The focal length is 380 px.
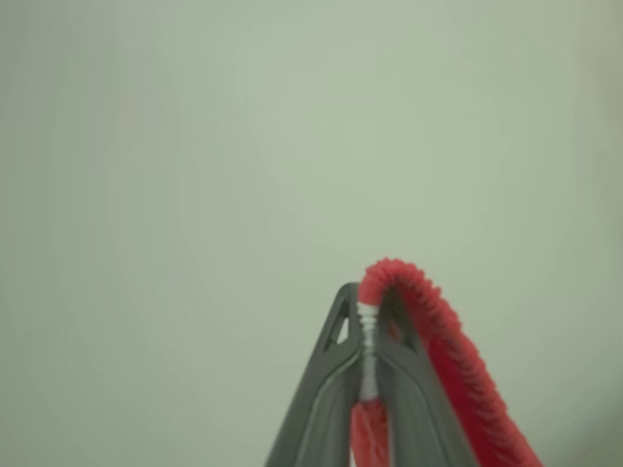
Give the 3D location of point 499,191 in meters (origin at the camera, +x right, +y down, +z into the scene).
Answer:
(0.437, -0.102, 0.832)

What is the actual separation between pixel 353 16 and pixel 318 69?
0.515ft

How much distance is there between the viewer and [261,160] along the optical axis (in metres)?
0.73

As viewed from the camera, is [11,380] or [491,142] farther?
[491,142]

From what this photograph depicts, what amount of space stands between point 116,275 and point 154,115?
0.912ft

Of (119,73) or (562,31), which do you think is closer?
(119,73)

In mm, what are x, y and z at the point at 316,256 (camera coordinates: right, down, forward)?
(11, 43, 721)

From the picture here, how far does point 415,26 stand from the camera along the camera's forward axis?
0.86m

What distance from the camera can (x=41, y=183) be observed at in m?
0.65

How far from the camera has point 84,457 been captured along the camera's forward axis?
22.86 inches

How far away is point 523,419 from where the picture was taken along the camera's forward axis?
2.417 ft

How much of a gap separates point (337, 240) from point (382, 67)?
394 millimetres

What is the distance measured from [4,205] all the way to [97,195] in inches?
5.06

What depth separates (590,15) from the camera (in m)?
1.01

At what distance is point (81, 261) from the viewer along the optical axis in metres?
0.64

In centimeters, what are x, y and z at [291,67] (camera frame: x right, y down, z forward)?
(-3.6, -32.5, 77.7)

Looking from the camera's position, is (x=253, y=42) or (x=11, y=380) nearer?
(x=11, y=380)

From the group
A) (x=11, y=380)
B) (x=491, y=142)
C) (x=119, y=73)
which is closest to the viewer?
(x=11, y=380)

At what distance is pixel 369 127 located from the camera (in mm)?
792

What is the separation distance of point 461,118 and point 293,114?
38.5 cm

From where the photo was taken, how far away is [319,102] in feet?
2.56

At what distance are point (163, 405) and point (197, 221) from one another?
1.004 ft

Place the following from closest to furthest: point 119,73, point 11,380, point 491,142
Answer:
point 11,380, point 119,73, point 491,142
